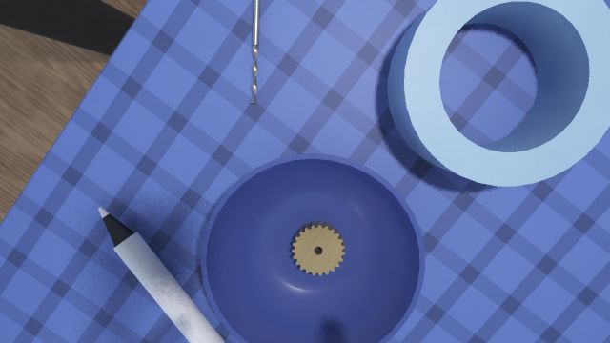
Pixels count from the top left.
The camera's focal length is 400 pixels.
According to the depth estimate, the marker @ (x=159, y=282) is 25.9cm from the camera.
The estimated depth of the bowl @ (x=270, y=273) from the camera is 26.7cm.
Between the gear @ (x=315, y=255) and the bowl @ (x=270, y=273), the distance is 3.5cm.
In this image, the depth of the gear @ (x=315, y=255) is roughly 25.5cm.
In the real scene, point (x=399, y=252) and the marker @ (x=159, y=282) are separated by 15.4cm, point to point.
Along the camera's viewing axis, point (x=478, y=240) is 26.7cm out.
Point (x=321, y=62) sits 25.3cm from the camera.
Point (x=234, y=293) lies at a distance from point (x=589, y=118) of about 22.0cm.
